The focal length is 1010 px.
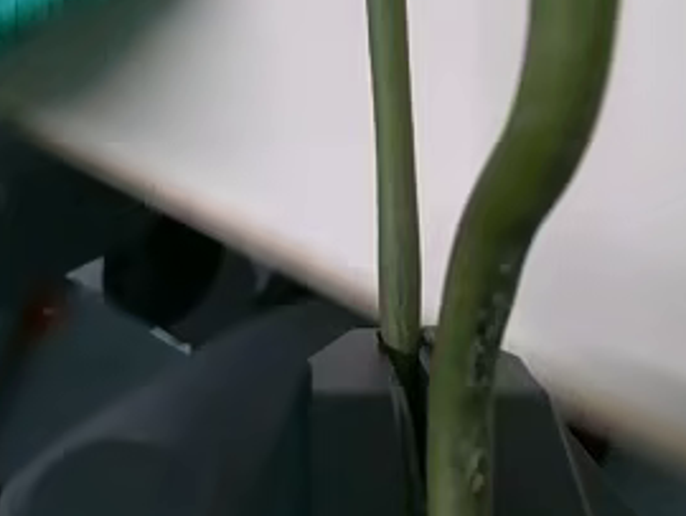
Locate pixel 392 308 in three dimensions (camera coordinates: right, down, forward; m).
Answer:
(0.004, 0.005, 0.092)

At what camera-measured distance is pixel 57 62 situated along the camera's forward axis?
0.175 m

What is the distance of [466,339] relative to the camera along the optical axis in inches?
2.49

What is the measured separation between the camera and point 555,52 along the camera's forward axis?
0.055 meters

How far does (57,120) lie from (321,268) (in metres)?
0.056

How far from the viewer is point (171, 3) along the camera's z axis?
0.168 metres

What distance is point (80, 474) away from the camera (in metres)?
0.311

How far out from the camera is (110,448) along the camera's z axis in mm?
320

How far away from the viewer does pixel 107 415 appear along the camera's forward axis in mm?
340

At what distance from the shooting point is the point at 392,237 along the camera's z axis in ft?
0.311

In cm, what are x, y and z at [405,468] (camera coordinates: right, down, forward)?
(0.4, 1.5, 7.0)

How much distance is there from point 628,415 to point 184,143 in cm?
8.1

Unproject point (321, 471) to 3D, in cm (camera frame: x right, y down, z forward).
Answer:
(-0.2, 1.5, 6.9)

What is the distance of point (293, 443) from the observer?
74mm
